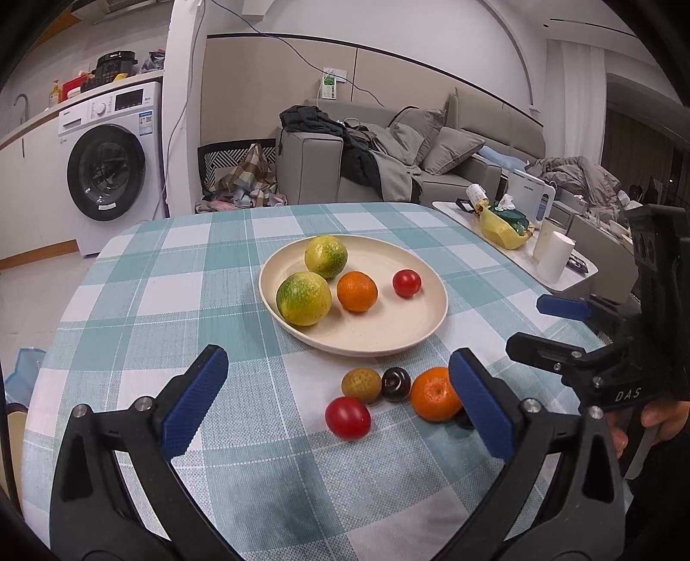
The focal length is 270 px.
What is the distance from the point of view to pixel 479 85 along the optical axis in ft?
5.78

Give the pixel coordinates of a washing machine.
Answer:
[108, 173]

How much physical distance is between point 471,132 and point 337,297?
89.11 inches

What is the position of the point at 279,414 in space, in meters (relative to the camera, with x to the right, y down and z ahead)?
(-0.041, 0.103, 0.167)

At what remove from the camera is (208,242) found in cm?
36.1

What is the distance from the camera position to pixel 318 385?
0.19 meters

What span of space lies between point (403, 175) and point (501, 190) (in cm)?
89.5

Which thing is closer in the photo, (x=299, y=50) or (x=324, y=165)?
(x=324, y=165)

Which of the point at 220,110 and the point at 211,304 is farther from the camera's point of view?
the point at 220,110

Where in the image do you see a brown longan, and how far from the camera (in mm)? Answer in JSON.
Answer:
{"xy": [361, 385], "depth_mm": 170}

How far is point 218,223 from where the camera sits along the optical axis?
417mm

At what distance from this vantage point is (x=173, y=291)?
261 mm

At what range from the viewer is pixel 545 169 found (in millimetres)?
1704

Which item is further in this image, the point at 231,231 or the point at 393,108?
the point at 393,108

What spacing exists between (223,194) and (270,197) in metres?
0.37

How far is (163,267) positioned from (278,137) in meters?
1.47

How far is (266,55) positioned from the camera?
3.987ft

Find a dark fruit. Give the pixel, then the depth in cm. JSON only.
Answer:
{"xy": [396, 383], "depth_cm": 17.7}

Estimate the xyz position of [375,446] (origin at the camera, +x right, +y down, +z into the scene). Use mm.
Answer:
(26, 121, 152)

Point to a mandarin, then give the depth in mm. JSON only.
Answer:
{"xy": [434, 394], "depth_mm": 161}

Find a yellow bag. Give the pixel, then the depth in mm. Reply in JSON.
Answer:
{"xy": [505, 233], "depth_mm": 636}

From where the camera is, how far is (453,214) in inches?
33.85

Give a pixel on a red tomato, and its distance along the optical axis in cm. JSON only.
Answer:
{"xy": [406, 283], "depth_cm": 27.9}
